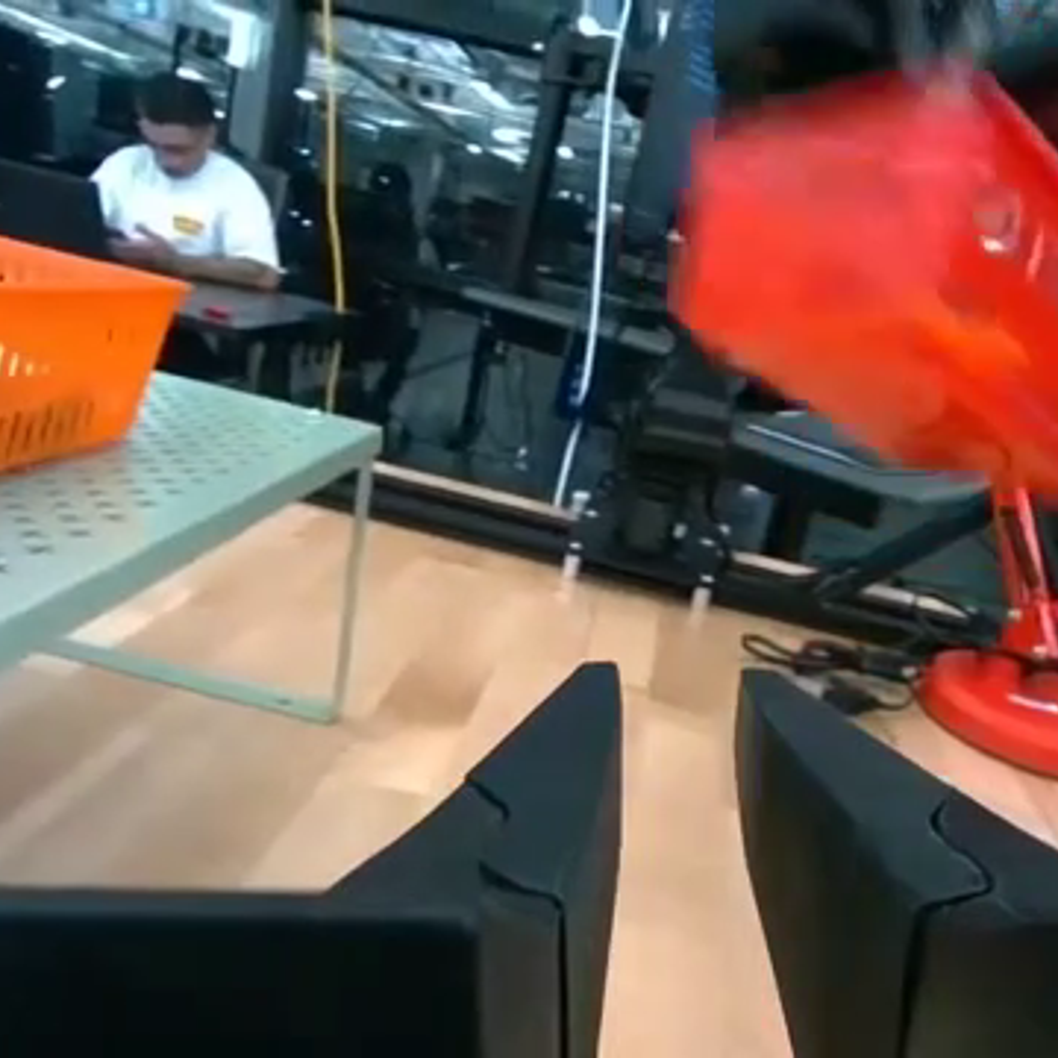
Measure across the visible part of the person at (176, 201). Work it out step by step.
Physical span ≈ 40.3 cm
Endpoints: (110, 237), (242, 166)
Apparent span = sqrt((242 - 110)^2 + (237 - 166)^2) = 150 px
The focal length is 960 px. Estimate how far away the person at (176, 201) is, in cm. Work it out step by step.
Distance from the camera = focal length * physical span / apparent span = 960 * 40.3 / 150 = 257.9 cm
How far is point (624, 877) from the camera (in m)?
0.426
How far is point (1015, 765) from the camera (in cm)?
68.5
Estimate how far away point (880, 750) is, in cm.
8.3
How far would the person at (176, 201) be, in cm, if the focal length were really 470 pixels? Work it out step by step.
Distance from the camera = focal length * physical span / apparent span = 470 * 40.3 / 150 = 126.3 cm
